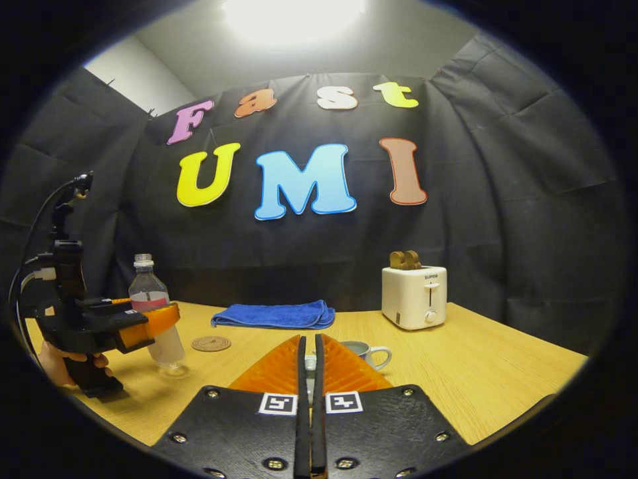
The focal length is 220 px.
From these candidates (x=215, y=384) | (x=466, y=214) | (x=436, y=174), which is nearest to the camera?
(x=215, y=384)

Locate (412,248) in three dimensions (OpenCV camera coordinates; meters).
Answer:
(0.321, 0.033, 0.677)

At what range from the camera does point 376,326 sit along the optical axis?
0.504 metres

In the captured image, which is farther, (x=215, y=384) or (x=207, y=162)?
(x=207, y=162)

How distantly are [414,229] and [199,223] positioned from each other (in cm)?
78.8

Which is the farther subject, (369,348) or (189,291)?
(189,291)

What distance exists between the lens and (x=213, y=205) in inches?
28.63

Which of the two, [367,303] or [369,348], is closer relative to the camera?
[369,348]

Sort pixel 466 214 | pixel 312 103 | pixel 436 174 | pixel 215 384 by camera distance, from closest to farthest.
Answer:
pixel 215 384
pixel 466 214
pixel 436 174
pixel 312 103

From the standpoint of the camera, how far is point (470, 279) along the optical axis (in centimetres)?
59.9

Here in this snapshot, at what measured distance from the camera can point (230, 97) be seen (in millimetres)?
827

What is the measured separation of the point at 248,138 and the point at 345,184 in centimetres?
48.0

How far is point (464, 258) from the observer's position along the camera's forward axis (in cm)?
62.3

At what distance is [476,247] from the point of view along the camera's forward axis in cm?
59.5

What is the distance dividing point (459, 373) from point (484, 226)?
0.601 meters

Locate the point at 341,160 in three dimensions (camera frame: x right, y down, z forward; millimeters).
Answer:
(86, -326, 724)

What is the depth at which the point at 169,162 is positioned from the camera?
746 millimetres

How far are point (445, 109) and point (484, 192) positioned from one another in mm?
504

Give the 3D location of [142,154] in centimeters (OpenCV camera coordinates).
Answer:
(-87.9, -50.0, 69.8)

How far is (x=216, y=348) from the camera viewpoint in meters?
0.337

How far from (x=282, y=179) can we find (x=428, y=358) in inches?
28.79

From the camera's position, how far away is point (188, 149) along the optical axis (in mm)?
768

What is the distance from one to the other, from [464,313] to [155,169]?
137.9 cm
